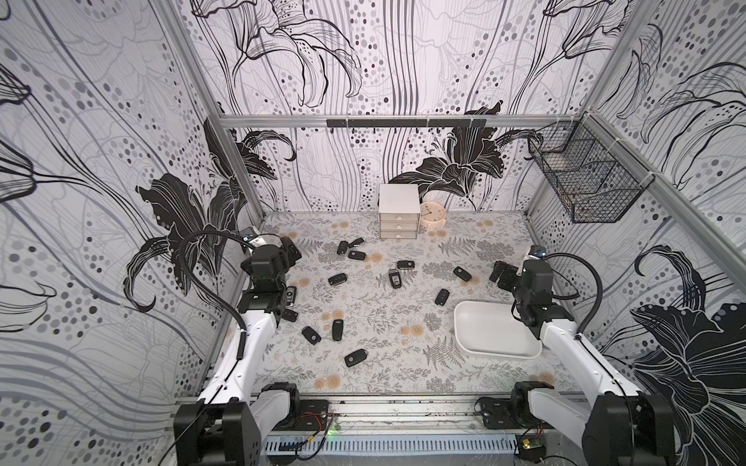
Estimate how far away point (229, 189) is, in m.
1.036
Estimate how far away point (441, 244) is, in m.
1.122
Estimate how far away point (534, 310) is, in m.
0.617
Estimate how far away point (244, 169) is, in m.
1.084
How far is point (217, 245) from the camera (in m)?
0.963
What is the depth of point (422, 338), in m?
0.886
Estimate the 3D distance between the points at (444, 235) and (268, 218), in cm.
74.9
